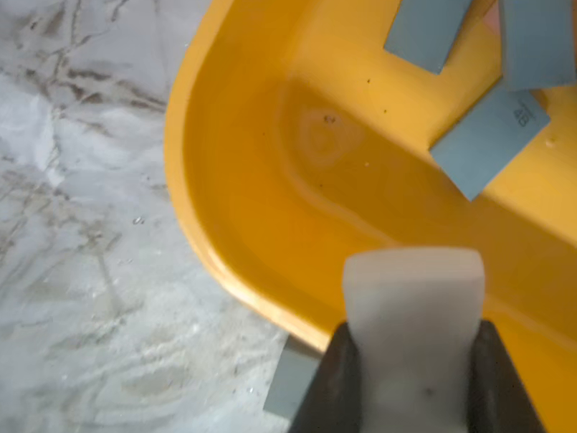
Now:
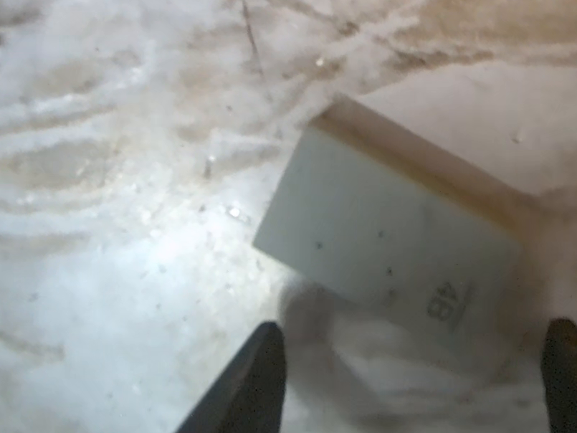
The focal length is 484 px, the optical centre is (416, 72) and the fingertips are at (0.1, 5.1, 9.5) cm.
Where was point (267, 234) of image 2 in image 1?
[270, 403]
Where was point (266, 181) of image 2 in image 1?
[266, 372]
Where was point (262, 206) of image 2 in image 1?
[266, 385]
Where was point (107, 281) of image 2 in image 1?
out of view
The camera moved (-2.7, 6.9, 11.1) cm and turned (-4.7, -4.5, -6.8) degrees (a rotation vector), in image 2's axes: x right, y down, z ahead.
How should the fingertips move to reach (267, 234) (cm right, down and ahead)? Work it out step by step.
Match in image 1: (270, 403)
Lens distortion: small, but non-square pixels can throw off triangulation
Depth ≈ 8.8 cm
Right of the camera ≈ -2.7 cm
Down from the camera ≈ 2.7 cm
From the fingertips = (right, down, depth) − fingertips = (-2.7, 2.7, 8.8) − (0.1, 5.1, 9.5) = (-2.8, -2.4, -0.7) cm
Between the fingers? no
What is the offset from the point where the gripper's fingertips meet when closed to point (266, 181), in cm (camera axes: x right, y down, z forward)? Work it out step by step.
Match in image 1: (266, 372)
Lens distortion: small, but non-square pixels can throw off triangulation
Depth ≈ 9.7 cm
Right of the camera ≈ -3.0 cm
Down from the camera ≈ 2.0 cm
From the fingertips = (right, down, depth) − fingertips = (-3.0, 2.0, 9.7) − (0.1, 5.1, 9.5) = (-3.1, -3.1, 0.2) cm
Between the fingers? no
